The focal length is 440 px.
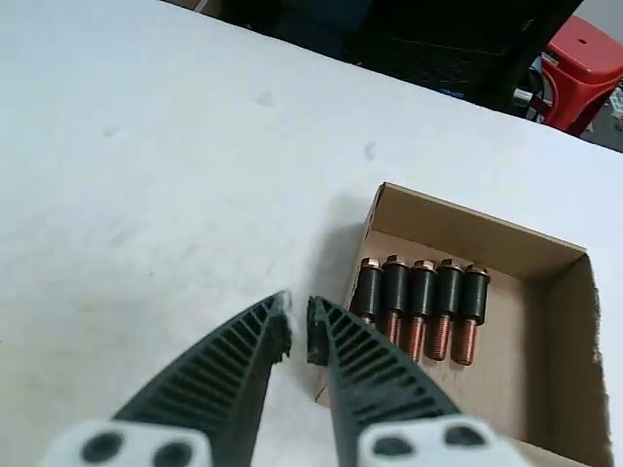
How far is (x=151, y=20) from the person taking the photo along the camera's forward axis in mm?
447

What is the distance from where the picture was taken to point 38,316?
0.265 metres

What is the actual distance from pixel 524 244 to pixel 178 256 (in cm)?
24.0

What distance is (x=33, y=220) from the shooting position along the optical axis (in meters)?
0.301

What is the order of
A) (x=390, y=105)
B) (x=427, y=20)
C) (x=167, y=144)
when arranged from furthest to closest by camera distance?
1. (x=427, y=20)
2. (x=390, y=105)
3. (x=167, y=144)

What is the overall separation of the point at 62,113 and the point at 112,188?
0.093 metres

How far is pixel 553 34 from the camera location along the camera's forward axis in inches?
23.03

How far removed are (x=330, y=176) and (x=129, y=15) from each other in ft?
0.919

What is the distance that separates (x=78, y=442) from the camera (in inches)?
2.87

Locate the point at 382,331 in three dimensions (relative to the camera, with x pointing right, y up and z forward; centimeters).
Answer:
(4.0, -6.4, 28.7)

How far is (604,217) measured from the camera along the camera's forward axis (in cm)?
38.7

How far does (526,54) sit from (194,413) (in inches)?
26.52

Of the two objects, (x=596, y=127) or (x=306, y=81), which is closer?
(x=306, y=81)

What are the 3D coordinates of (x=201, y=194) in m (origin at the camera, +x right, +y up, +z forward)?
(-0.091, 0.030, 0.334)

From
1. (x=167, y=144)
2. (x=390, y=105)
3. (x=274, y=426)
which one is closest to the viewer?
(x=274, y=426)

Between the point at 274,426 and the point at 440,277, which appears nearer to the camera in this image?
the point at 274,426

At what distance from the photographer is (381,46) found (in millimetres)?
633

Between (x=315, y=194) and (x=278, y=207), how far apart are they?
1.32 inches

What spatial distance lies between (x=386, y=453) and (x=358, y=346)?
0.113 feet

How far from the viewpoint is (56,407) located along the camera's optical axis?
0.787ft

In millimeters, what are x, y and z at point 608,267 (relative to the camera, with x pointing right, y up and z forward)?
(232, -27, 356)

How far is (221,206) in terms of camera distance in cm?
33.0

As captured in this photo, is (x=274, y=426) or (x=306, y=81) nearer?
(x=274, y=426)
